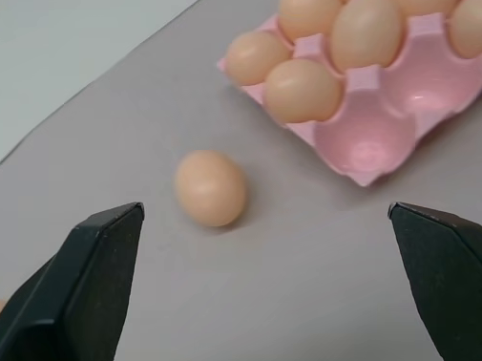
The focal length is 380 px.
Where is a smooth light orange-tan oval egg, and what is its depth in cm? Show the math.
Location: (256, 52)
Endpoints: (230, 76), (276, 36)
Size in the image = √((276 − 230)² + (76 − 36)²) = 61 px
Actual size ≈ 3.9 cm
Distance = focal length × actual size / size in the image = 380 × 3.9 / 61 = 24.3 cm
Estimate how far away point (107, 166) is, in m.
0.280
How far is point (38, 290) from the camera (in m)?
0.063
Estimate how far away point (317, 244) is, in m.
0.200
